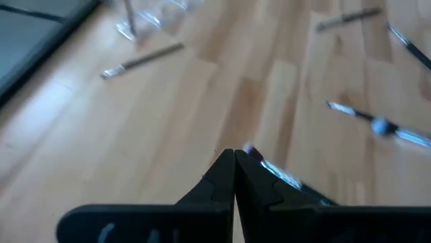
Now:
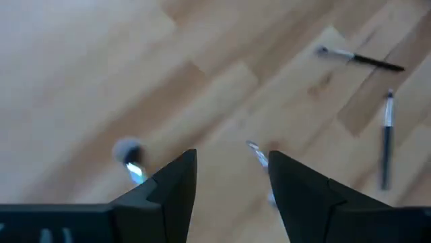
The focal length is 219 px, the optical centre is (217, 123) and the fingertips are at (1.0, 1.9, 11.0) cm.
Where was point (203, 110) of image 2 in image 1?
[277, 101]
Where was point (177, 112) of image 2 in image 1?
[261, 112]
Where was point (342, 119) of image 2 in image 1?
[372, 55]
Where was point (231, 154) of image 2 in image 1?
[321, 118]
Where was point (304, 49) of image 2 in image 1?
[308, 32]
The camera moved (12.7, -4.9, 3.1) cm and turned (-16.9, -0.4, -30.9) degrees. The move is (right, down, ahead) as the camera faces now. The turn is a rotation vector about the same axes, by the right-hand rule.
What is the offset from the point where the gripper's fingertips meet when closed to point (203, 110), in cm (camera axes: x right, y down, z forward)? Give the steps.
Same point in image 1: (277, 101)
Lens distortion: small
Without the rotation = (277, 101) rotated by (16.9, 0.4, 30.9) degrees = (302, 73)
Disparity in x = 302 - 203 = 99 px
Pixels from centre = 302 - 217 = 85 px
Depth = (focal length · move right - pixels from centre · move ahead) / disparity = (219 · 12.7 - 85 · 3.1) / 99 = (2781.3 - 263.5) / 99 = 2517.8 / 99 = 25.4 cm
Right of the camera = (x - centre x) · depth / focal length = (203 - 217) · 25.4 / 219 = -1.6 cm
Down from the camera = (y - centre y) · depth / focal length = (110 - 123) · 25.4 / 219 = -1.5 cm
Offset = (right, down, depth) - fingertips = (-1.6, -1.5, 25.4) - (1.0, 1.9, 11.0) = (-2.6, -3.4, 14.4) cm
Would closing now pinch that exact spot? no
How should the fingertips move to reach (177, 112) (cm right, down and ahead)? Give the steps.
Same point in image 1: (261, 112)
Lens distortion: small
Without the rotation = (261, 112) rotated by (16.9, 0.4, 30.9) degrees = (281, 74)
Disparity in x = 281 - 177 = 104 px
Pixels from centre = 281 - 217 = 64 px
Depth = (focal length · move right - pixels from centre · move ahead) / disparity = (219 · 12.7 - 64 · 3.1) / 104 = (2781.3 - 198.4) / 104 = 2582.9 / 104 = 24.8 cm
Right of the camera = (x - centre x) · depth / focal length = (177 - 217) · 24.8 / 219 = -4.5 cm
Down from the camera = (y - centre y) · depth / focal length = (112 - 123) · 24.8 / 219 = -1.2 cm
Offset = (right, down, depth) - fingertips = (-4.5, -1.2, 24.8) - (1.0, 1.9, 11.0) = (-5.5, -3.1, 13.8) cm
Would closing now pinch that exact spot? no
